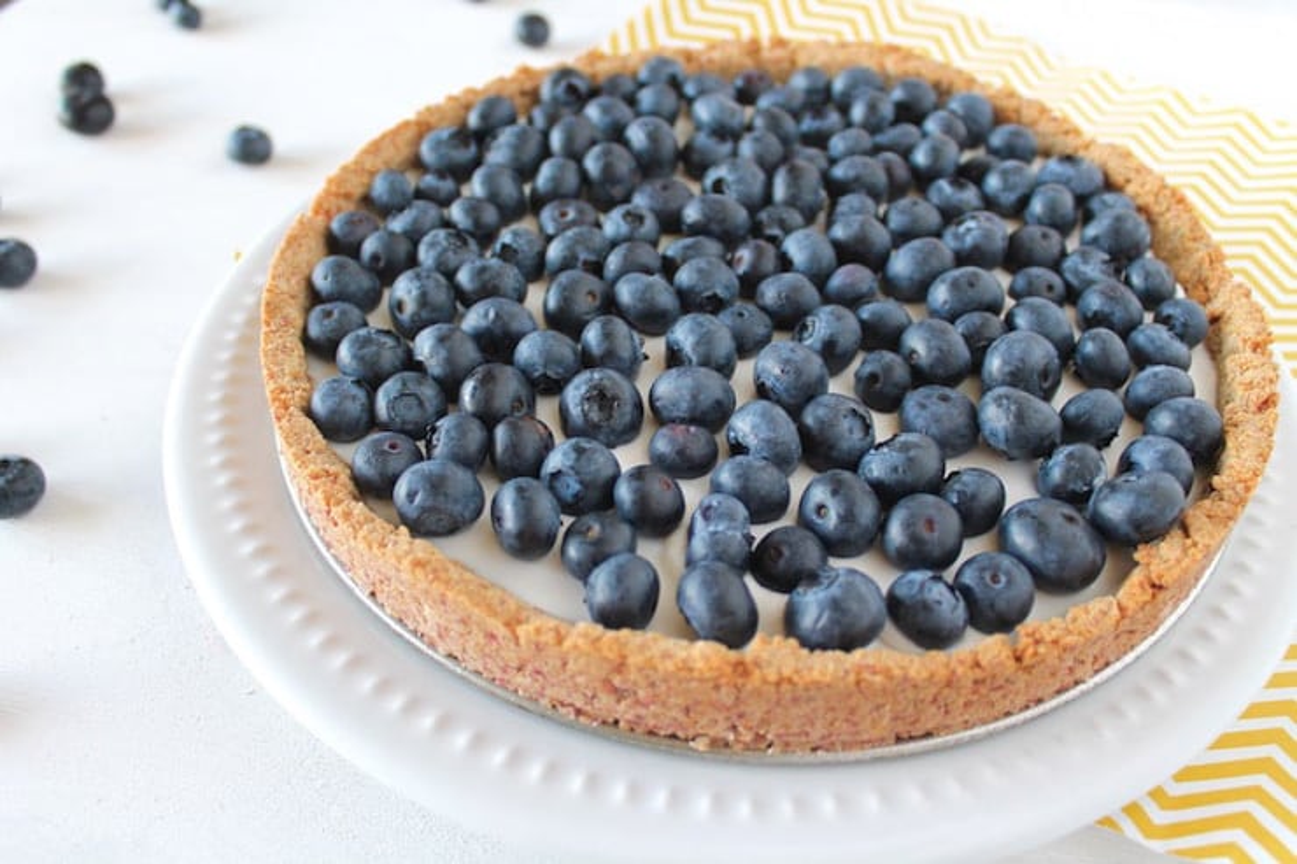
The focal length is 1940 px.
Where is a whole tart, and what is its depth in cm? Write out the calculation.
Location: (766, 666)
Edge pixels: (297, 498), (1250, 491)
Apparent span = sqrt((1250 - 297)^2 + (498 - 491)^2) = 953 px
Physical span: about 19.7 cm
Distance = focal length * physical span / apparent span = 1940 * 19.7 / 953 = 40.1 cm
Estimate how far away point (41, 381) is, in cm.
53.3
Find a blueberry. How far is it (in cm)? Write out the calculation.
Location: (1052, 544)
Edge pixels: (1008, 510), (1098, 577)
Apparent span = sqrt((1098 - 1008)^2 + (577 - 510)^2) = 112 px
Physical span: about 2.3 cm
Distance = focal length * physical span / apparent span = 1940 * 2.3 / 112 = 39.8 cm
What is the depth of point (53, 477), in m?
0.504
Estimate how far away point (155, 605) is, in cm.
47.2
